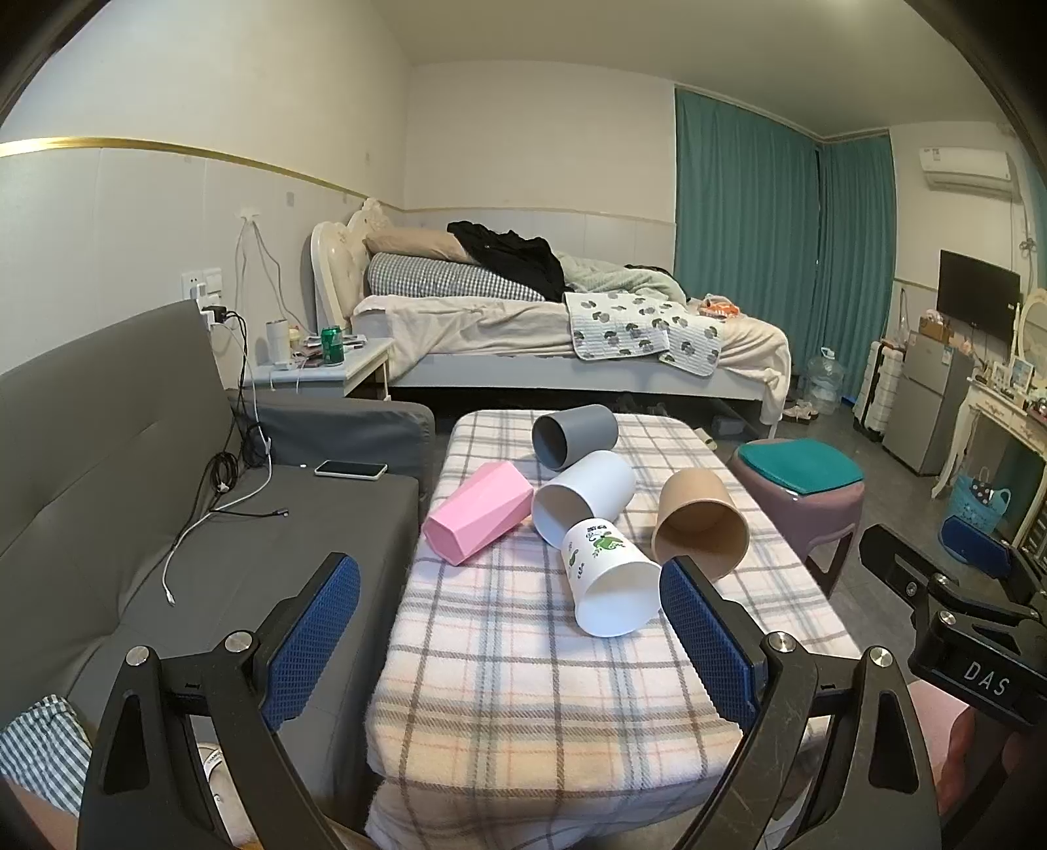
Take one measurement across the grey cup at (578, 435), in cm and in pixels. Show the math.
Physical size: about 11.5 cm
Endpoints: (533, 447), (617, 426)
Size in pixels = sqrt((617 - 533)^2 + (447 - 426)^2) = 87 px
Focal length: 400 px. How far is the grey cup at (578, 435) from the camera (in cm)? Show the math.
Distance = focal length * physical size / size in pixels = 400 * 11.5 / 87 = 52.9 cm
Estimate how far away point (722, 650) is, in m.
0.07
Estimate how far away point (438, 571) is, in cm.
34.1
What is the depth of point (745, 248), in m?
2.66
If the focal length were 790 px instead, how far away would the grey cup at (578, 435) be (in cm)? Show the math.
Distance = focal length * physical size / size in pixels = 790 * 11.5 / 87 = 104.4 cm
